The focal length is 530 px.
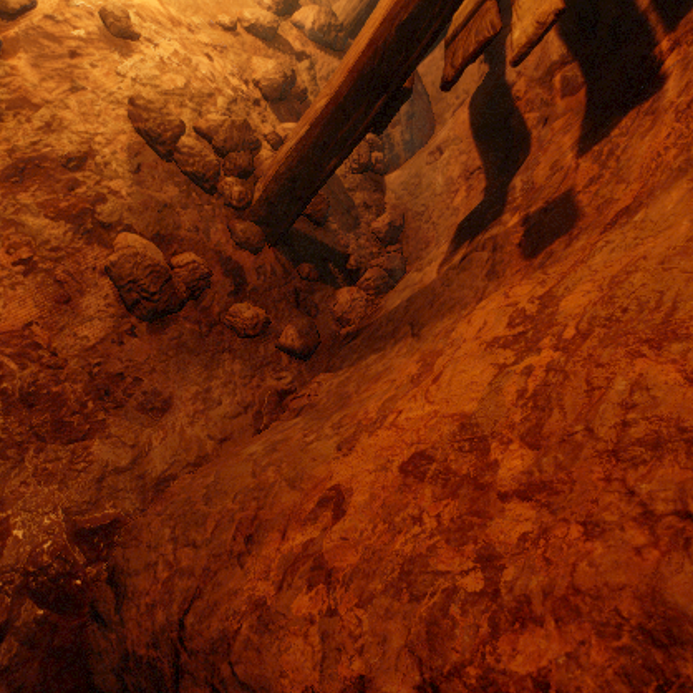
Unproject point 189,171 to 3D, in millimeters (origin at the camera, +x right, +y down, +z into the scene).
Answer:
(-803, -886, 2629)

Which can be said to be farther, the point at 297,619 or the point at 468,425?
the point at 468,425

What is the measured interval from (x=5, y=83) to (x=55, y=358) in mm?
1451

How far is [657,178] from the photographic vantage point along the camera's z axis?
5.06 ft

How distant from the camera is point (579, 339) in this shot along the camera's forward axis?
1.26 m

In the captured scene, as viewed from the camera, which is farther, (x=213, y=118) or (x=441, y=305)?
(x=213, y=118)

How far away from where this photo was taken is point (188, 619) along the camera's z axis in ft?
4.20

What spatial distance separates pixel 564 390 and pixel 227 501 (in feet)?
3.26

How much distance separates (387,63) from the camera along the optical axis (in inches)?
83.0

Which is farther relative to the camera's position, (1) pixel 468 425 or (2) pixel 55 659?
(2) pixel 55 659

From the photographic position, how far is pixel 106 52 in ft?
9.17

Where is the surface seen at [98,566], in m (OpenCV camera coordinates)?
(-0.81, 0.72, 1.65)

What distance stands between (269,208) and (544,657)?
2.35 m

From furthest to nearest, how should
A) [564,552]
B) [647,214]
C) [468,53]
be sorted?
[468,53] > [647,214] > [564,552]

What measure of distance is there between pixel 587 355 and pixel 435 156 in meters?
2.73

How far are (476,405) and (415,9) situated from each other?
1481 mm

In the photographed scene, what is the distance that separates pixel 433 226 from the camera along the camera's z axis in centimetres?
344

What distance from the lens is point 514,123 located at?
2.96m

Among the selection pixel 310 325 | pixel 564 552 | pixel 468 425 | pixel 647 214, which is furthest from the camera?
pixel 310 325

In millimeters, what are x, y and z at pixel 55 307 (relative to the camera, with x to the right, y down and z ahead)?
(-1246, -166, 2147)

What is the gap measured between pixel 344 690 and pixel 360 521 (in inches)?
14.6

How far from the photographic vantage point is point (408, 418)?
58.7 inches

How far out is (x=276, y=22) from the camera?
12.7ft
